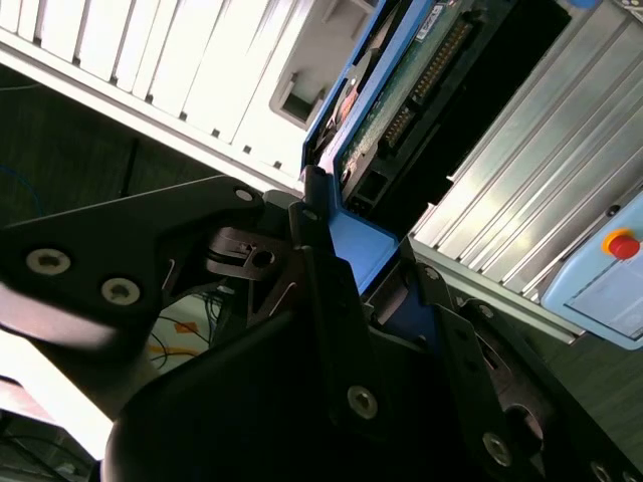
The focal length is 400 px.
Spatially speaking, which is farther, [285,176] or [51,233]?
[285,176]

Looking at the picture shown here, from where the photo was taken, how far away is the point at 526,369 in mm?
106

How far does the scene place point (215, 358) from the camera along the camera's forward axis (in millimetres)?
69

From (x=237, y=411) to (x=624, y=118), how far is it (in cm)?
54.9

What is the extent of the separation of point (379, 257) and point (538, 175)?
1.413ft

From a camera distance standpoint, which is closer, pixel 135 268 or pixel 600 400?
pixel 135 268

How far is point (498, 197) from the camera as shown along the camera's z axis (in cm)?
49.9

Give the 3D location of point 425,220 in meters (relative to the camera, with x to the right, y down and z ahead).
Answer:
(0.136, -0.024, 0.518)

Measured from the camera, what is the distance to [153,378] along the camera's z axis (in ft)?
0.230

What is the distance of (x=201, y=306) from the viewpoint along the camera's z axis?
148.2cm

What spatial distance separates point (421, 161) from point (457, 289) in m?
0.487

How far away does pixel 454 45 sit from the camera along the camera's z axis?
11.2 cm

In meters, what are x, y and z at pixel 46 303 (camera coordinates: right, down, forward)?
(-0.043, 0.010, 0.062)

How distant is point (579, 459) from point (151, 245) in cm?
10.1

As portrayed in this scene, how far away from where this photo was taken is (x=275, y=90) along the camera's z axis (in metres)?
0.419

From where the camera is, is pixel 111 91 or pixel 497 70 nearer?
pixel 497 70

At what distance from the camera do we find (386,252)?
0.451 feet

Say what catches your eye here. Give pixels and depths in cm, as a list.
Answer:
- red button (625, 247): 46.4 cm
- disk (402, 89): 12.7 cm
